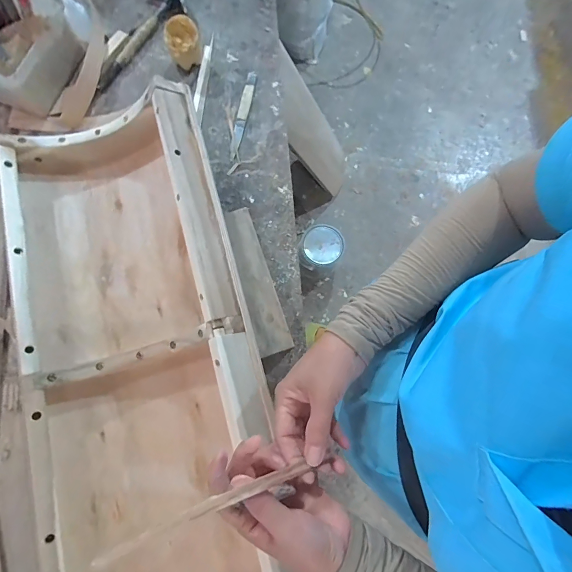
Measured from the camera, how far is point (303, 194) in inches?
58.74

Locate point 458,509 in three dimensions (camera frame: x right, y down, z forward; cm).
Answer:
(11.0, 14.2, 21.4)

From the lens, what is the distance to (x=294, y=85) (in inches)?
40.67

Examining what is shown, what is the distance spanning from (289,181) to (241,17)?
1.112 feet

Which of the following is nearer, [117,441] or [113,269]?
[117,441]

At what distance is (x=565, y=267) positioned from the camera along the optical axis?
0.184 metres

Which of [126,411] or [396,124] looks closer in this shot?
[126,411]

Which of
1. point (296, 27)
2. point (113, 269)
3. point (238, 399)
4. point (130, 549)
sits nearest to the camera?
point (238, 399)

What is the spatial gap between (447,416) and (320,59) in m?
1.785

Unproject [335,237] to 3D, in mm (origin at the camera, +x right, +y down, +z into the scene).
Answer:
(179, -177, 1221)

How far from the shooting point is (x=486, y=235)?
30.5 centimetres

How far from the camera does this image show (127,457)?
445mm

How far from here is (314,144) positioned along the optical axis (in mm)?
1186

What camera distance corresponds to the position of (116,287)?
0.498 m

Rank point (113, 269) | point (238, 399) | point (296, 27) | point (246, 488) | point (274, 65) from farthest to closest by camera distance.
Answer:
point (296, 27) > point (274, 65) > point (113, 269) > point (238, 399) > point (246, 488)

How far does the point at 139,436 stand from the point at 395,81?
1806 mm

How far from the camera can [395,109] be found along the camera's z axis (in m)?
1.576

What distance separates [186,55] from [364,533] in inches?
27.47

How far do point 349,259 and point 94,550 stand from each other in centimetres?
121.5

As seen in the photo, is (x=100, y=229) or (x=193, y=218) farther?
(x=100, y=229)

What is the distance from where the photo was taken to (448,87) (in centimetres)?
161.0

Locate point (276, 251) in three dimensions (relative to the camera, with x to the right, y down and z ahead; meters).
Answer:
(-0.014, -0.054, 0.529)

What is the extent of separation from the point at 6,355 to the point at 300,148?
0.965 meters
